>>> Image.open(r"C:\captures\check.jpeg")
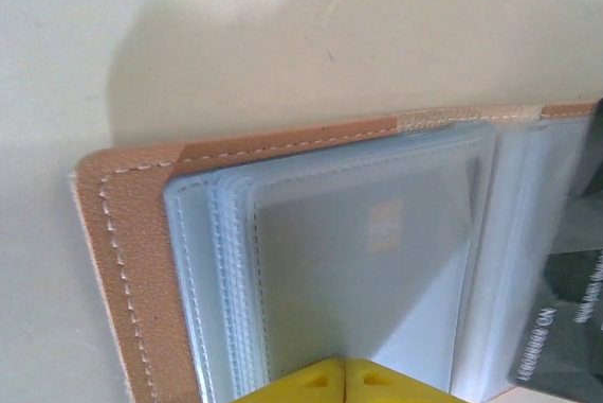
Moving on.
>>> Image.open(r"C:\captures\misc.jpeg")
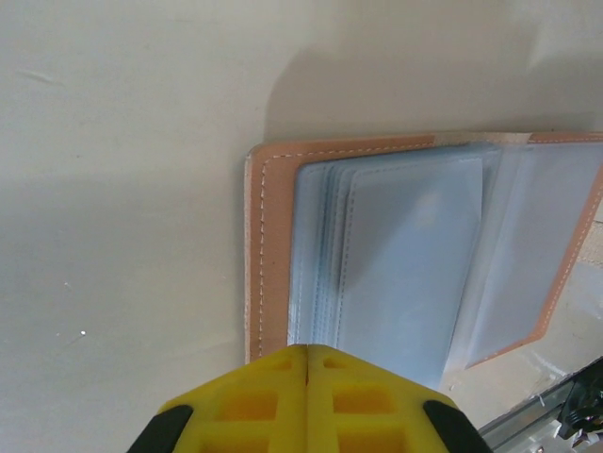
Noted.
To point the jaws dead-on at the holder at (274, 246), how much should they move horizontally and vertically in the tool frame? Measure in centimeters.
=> left: 0.8 cm, up: 2.8 cm
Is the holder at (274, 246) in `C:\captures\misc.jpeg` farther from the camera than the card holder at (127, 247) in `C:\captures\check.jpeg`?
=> yes
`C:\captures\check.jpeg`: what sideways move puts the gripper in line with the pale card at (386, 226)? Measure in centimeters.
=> right: 0.8 cm
